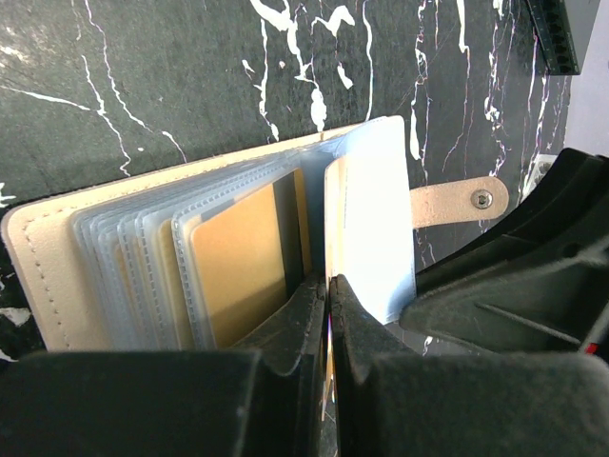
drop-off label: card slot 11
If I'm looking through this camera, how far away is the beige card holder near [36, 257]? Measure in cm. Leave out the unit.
9.2
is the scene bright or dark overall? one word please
bright
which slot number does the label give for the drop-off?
slot 11
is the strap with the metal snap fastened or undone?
undone
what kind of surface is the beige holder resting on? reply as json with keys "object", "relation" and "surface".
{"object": "beige holder", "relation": "on", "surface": "black surface with white marble-like veins"}
